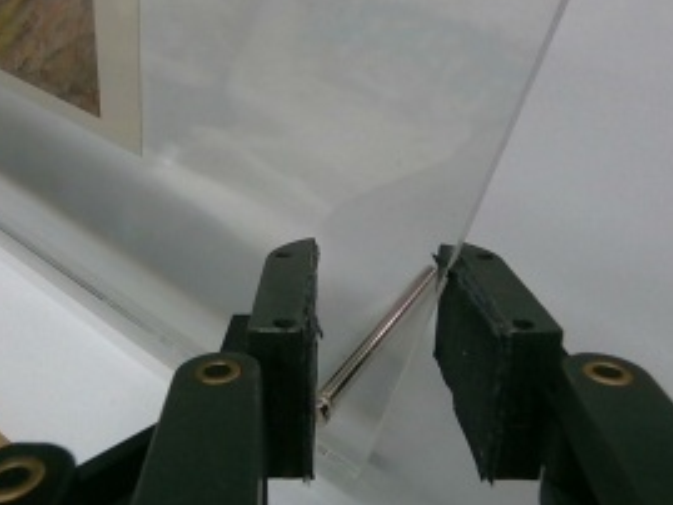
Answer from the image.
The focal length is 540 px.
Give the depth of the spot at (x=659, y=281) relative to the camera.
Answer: Somewhere near 17.3 cm.
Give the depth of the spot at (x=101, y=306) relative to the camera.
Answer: Somewhere near 17.2 cm.
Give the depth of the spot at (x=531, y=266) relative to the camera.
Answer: Somewhere near 17.6 cm.
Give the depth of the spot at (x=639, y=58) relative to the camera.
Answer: Somewhere near 23.8 cm.
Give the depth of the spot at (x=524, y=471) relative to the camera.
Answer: Somewhere near 7.8 cm.
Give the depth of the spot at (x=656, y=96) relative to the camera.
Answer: Somewhere near 22.4 cm.
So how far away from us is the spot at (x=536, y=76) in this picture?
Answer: Roughly 22.9 cm.
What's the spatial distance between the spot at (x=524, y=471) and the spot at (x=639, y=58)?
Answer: That's roughly 22.4 cm.
